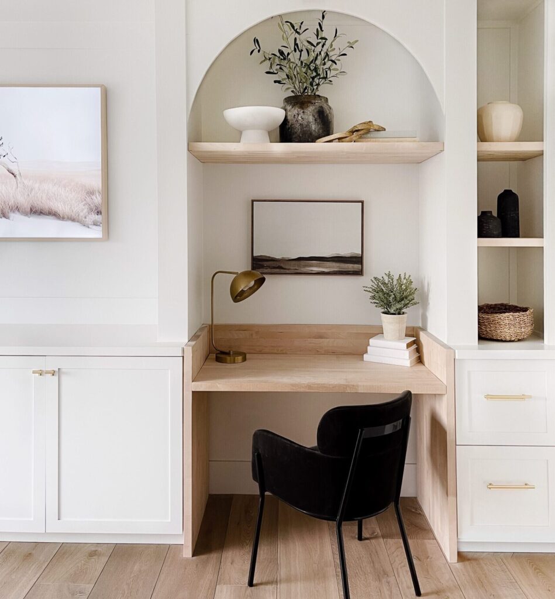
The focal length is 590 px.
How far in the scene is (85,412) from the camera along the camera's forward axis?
8.07 ft

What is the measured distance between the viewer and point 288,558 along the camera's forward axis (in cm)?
244

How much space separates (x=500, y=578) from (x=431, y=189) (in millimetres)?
1654

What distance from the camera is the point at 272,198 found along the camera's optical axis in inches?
119

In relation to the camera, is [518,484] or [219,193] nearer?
[518,484]

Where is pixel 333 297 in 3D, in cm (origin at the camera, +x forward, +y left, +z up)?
(305, -29, 1)

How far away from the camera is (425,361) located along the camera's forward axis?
2734 millimetres

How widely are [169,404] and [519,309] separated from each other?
1.62m

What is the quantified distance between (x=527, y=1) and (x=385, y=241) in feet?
4.09

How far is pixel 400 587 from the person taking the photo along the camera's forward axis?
2229 millimetres

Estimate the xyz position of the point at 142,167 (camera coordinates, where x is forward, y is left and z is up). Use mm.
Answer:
(2953, 669, 659)

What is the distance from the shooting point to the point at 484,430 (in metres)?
2.40

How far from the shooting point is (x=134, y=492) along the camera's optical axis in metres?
2.47

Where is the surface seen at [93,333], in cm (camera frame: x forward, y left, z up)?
(276, 86, -16)

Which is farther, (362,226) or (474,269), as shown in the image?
(362,226)

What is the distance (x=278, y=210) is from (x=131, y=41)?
3.61 ft

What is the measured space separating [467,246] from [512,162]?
706mm

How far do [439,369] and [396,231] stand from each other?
839mm

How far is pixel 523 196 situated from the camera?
2916 mm

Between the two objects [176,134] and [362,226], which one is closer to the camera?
[176,134]

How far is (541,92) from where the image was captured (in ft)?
8.61
